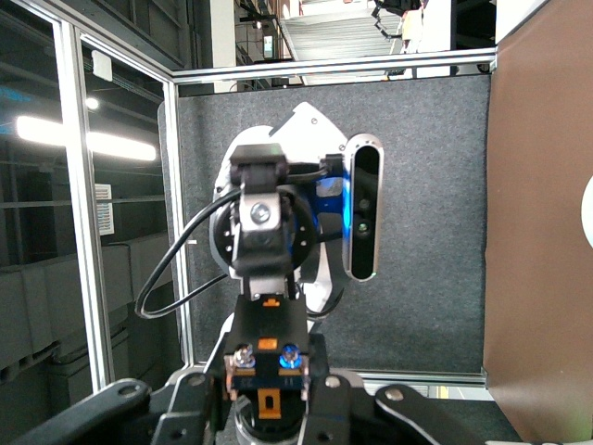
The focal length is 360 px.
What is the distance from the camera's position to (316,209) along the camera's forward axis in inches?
10.74

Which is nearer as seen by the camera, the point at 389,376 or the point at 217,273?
the point at 389,376

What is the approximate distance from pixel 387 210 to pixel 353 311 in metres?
0.428

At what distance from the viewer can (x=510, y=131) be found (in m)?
1.111

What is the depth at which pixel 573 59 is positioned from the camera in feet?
2.629

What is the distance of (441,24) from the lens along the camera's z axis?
2.039m

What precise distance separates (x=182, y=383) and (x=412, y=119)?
139.6 cm

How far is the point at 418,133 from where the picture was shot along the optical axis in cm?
135.2

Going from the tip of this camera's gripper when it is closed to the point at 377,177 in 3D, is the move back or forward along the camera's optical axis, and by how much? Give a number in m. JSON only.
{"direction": "forward", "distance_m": 0.090}

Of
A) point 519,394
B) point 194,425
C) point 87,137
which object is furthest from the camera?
point 519,394

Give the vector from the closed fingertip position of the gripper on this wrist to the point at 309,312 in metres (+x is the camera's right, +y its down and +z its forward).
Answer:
(0.021, 0.022, 0.169)

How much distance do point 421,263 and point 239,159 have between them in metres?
1.310

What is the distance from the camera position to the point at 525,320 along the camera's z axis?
102.8 centimetres

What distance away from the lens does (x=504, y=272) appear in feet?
3.822

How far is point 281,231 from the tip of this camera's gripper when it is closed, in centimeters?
5.8

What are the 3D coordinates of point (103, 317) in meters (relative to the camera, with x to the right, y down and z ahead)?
(-0.510, 0.243, 0.927)

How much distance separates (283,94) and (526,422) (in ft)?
4.490

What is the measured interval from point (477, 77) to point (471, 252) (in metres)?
0.642

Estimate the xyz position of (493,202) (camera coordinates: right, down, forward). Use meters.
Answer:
(0.685, -0.077, 1.254)

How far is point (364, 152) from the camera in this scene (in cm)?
24.8

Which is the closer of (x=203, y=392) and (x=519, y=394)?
(x=203, y=392)

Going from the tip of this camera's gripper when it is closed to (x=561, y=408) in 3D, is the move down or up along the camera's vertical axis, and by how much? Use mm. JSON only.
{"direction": "down", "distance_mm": 386}

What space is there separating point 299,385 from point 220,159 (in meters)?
1.432

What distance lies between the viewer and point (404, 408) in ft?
0.335

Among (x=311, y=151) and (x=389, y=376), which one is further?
(x=389, y=376)

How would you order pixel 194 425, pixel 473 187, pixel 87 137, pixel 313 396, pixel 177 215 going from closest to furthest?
pixel 194 425
pixel 313 396
pixel 87 137
pixel 473 187
pixel 177 215

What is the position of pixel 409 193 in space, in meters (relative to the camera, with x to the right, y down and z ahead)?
(0.424, -0.119, 1.378)
